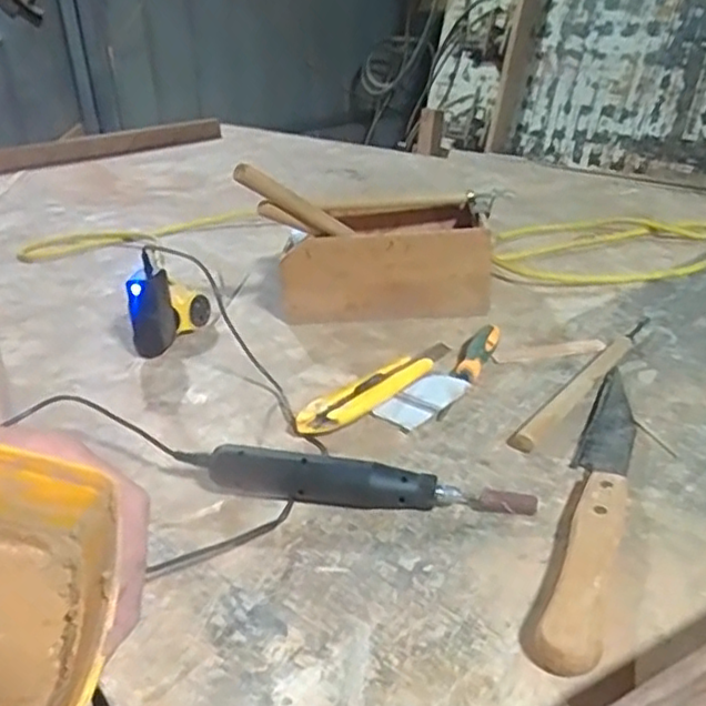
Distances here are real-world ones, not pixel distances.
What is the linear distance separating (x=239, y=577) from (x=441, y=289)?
38.7 centimetres

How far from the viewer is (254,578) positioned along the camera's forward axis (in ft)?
1.296

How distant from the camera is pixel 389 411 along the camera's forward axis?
547 millimetres

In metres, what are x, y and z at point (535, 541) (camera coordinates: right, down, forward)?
(0.104, 0.107, 0.408)

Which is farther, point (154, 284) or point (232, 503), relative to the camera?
point (154, 284)

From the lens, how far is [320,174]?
1383mm

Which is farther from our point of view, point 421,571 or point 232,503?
point 232,503

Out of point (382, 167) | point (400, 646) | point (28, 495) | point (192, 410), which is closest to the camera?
point (28, 495)

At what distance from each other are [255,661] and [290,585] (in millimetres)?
52

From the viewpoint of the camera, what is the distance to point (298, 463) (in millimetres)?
446

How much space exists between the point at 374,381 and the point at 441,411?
0.197 feet

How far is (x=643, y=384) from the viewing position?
55.9 centimetres

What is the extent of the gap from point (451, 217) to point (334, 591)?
1.750 feet

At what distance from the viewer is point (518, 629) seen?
0.350 m

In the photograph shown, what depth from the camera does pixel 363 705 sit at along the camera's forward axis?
318 millimetres

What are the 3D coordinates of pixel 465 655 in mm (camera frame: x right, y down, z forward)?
(53, 143, 340)

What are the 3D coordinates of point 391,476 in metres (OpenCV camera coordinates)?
(0.023, 0.075, 0.435)

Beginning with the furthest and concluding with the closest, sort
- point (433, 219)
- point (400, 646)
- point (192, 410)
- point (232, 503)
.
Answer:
point (433, 219) → point (192, 410) → point (232, 503) → point (400, 646)

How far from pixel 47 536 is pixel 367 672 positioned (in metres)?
0.156

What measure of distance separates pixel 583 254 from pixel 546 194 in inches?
13.65

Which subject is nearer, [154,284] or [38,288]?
[154,284]

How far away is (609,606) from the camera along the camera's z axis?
0.352 meters

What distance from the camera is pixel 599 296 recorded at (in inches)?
28.55
